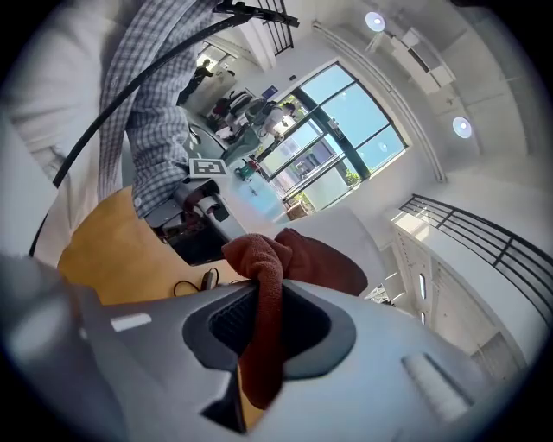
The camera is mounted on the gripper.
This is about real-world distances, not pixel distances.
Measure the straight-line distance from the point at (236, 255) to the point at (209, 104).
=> Going straight from the point at (236, 255) to the point at (209, 104) covers 4.819 metres.
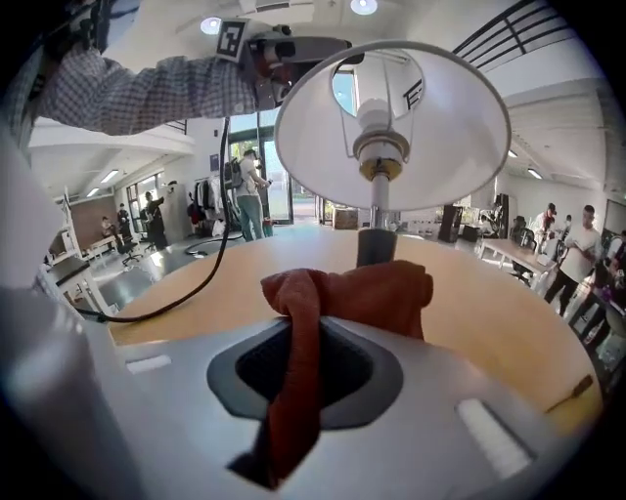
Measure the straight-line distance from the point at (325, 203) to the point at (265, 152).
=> Going straight from the point at (325, 203) to the point at (265, 152) covers 2.053 metres.
